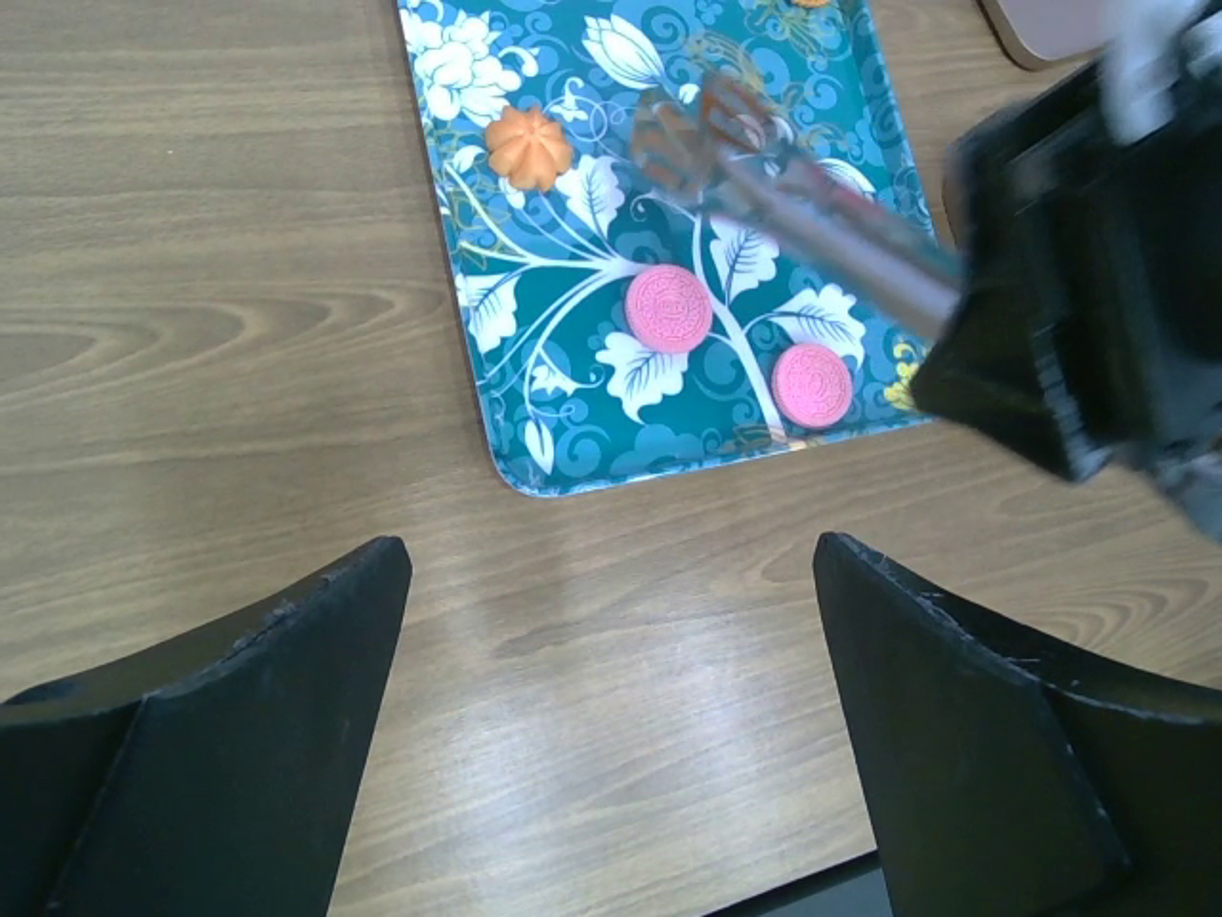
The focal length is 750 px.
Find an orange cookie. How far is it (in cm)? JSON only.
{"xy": [527, 148], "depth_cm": 35.7}
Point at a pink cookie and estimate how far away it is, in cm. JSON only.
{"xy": [669, 306], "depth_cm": 36.4}
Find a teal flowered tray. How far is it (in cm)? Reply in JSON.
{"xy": [587, 409], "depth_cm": 34.8}
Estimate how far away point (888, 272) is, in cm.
25.4
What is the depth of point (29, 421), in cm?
28.7
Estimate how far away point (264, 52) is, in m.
0.335
